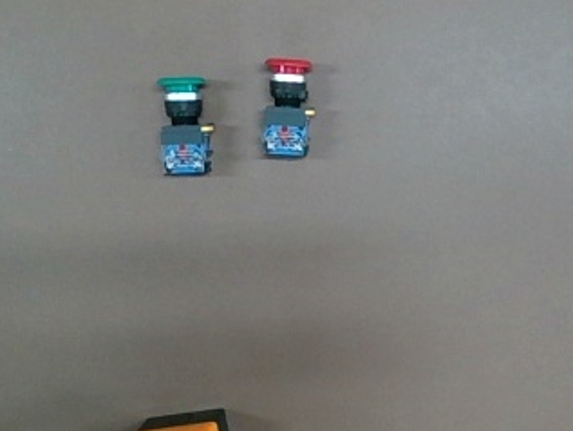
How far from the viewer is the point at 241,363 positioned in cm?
62.4

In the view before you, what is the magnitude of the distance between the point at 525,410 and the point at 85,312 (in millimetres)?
394

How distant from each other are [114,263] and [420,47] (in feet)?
1.043

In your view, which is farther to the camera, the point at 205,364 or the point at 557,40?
the point at 205,364

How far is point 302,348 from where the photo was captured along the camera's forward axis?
0.615m

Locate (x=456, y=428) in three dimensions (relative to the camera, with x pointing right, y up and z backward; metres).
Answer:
(0.150, -0.189, -0.604)

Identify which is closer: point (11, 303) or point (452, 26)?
point (452, 26)

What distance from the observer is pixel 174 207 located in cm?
61.8

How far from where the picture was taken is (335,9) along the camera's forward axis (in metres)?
0.581

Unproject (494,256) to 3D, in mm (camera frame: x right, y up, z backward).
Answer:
(178, -35, -583)

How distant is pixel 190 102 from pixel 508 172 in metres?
0.268

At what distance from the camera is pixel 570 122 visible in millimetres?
562

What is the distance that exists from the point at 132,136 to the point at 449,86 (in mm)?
269

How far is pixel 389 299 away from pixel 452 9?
0.250m

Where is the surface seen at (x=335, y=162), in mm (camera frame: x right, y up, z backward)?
(42, 45, -595)

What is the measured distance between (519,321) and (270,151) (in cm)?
25.8

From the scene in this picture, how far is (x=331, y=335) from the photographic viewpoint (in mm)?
611

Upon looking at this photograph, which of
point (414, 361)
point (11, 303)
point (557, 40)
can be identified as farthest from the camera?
point (11, 303)

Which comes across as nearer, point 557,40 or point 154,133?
point 557,40

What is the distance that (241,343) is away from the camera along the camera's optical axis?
0.623m

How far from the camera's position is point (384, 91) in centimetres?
58.3

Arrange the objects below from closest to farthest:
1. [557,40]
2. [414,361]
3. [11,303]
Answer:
[557,40], [414,361], [11,303]

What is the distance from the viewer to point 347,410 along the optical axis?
2.021 feet
